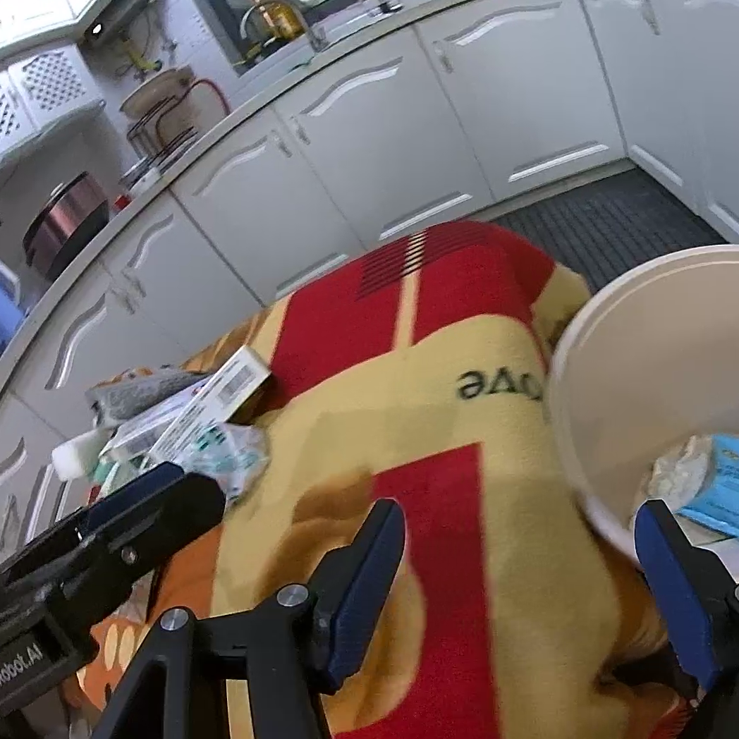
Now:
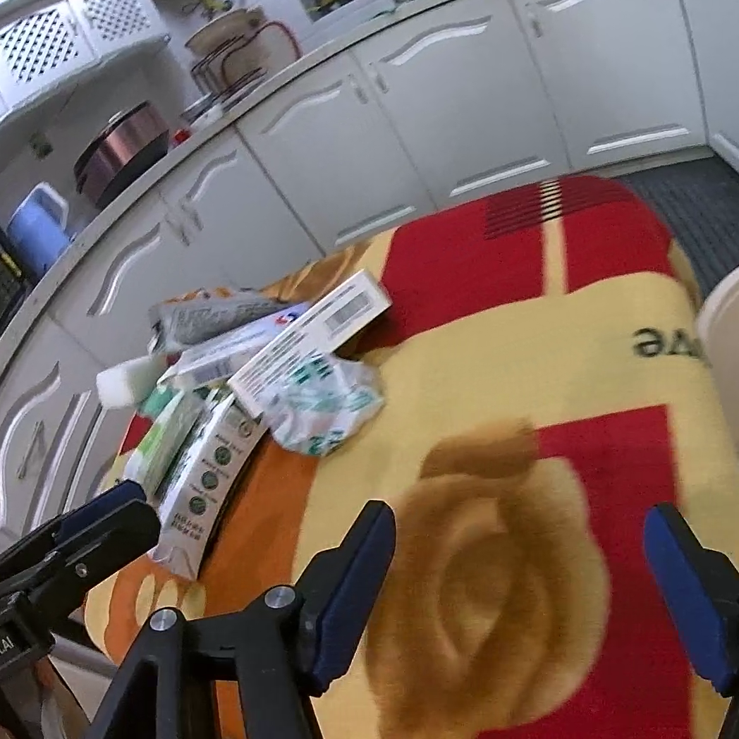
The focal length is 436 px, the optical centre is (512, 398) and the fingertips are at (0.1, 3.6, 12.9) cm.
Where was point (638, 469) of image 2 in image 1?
[451, 503]
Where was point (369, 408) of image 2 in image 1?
[256, 466]
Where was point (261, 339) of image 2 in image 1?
[178, 411]
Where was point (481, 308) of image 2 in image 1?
[345, 367]
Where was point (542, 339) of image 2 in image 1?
[386, 392]
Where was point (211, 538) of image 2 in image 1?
[153, 587]
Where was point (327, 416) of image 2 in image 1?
[226, 475]
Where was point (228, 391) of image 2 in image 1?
[153, 459]
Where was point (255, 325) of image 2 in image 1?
[176, 398]
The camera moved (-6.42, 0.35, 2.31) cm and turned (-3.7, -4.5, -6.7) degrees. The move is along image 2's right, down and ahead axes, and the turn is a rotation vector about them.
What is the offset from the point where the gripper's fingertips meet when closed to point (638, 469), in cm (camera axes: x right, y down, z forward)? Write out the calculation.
Same point in image 1: (451, 503)
Lens distortion: small
Without the rotation = (451, 503) rotated by (3.7, 4.5, 6.7) degrees = (476, 467)
Shift in x = 476 - 638 = -162 px
Pixels from centre = 476 - 512 = -36 px
Depth = (focal length * move right - pixels from centre * move ahead) / shift = (436 * (-6.42) - (-36) * 2.31) / (-162) = (-2799.12 - (-83.16)) / (-162) = -2715.96 / (-162) = 16.8 cm
Right of the camera: about 5.0 cm
Down from the camera: about 2.9 cm
Offset = (right, down, depth) - fingertips = (5.0, 2.9, 16.8) - (0.1, 3.6, 12.9) = (4.9, -0.7, 3.9) cm
Between the fingers? no
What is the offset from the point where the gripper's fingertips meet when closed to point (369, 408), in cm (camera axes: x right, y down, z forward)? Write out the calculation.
Same point in image 1: (256, 466)
Lens distortion: too large to triangulate
Estimated depth: about 21.9 cm
Right of the camera: about -7.4 cm
Down from the camera: about 0.5 cm
Offset = (right, down, depth) - fingertips = (-7.4, 0.5, 21.9) - (0.1, 3.6, 12.9) = (-7.5, -3.1, 9.0) cm
Between the fingers? no
